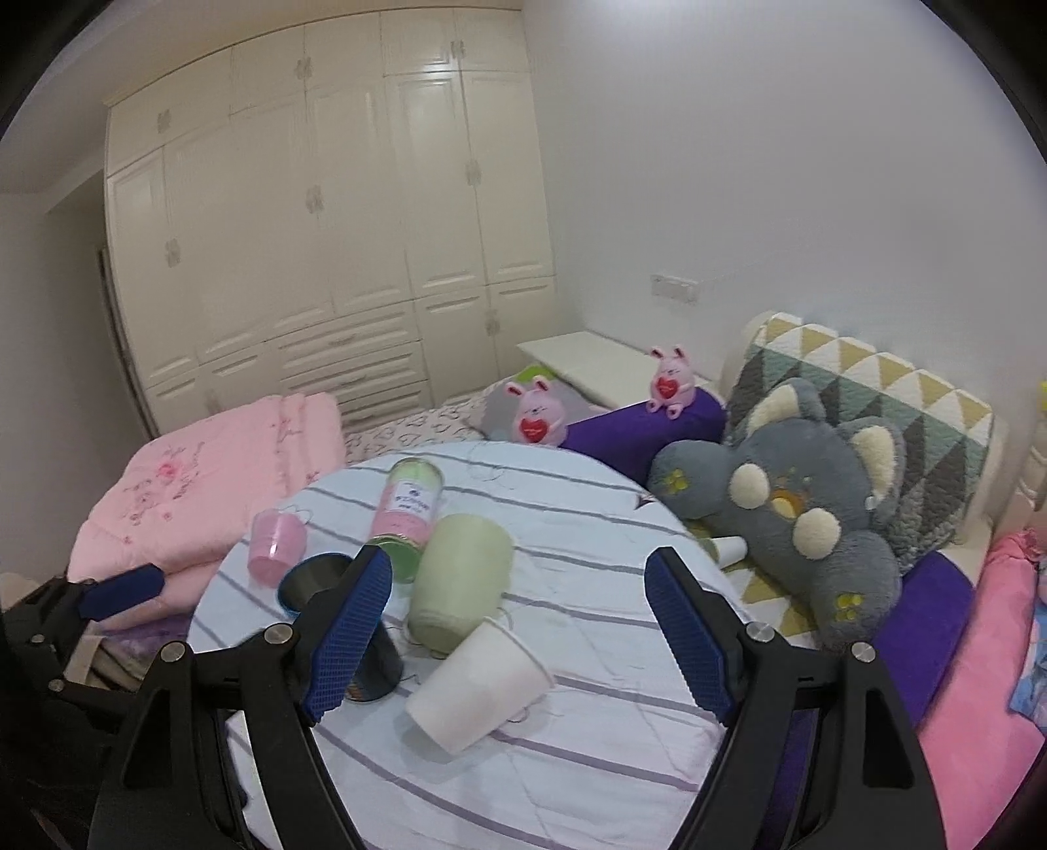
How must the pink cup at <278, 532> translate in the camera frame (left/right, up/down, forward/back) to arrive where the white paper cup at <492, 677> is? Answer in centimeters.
right 24.2 cm, down 5.4 cm, back 15.0 cm
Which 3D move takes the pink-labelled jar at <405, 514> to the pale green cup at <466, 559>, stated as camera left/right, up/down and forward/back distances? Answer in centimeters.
right 6.7 cm, down 2.5 cm, back 6.2 cm
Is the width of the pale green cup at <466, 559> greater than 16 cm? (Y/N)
N
